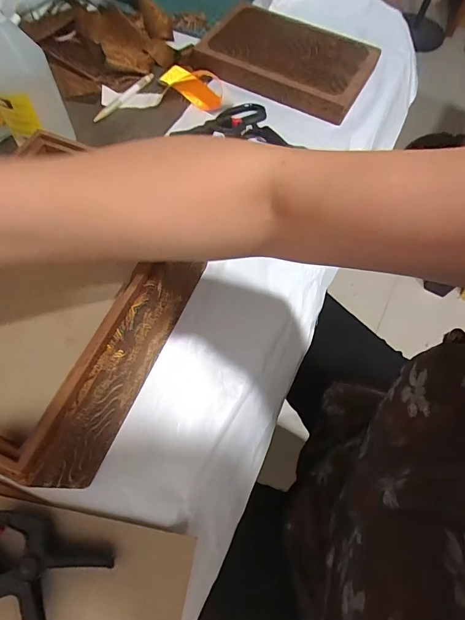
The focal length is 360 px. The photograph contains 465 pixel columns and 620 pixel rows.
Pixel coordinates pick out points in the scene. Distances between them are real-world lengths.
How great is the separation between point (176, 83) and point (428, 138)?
1.040 metres

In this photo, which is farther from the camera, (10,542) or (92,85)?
(92,85)

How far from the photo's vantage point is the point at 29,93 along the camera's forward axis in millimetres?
443

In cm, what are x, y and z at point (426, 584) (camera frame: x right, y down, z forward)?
(10.0, 14.1, 18.7)

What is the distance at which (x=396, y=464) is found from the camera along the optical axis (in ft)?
0.784

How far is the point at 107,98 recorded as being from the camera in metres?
0.570

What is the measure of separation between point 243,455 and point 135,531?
13.1 cm

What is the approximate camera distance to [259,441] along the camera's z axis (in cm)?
41.3

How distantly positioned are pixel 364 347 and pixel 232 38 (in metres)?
0.537

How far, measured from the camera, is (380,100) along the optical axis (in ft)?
2.082

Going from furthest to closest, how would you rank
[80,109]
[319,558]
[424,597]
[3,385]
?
[80,109]
[319,558]
[3,385]
[424,597]

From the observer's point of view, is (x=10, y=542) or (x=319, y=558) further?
(x=319, y=558)

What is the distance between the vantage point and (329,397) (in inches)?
19.81

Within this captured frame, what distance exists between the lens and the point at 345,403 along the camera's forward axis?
494 millimetres

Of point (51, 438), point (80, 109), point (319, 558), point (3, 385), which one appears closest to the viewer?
point (51, 438)

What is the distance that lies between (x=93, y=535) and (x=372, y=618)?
222 mm

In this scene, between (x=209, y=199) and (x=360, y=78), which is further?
(x=360, y=78)

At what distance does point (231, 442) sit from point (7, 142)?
53.3 centimetres

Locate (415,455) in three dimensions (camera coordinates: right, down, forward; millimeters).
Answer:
(114, 91, 227)

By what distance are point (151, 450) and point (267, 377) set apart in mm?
142

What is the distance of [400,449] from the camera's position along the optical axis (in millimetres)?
243

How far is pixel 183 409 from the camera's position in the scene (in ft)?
1.208

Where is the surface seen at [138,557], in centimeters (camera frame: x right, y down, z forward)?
(-7.8, 20.6, 30.3)
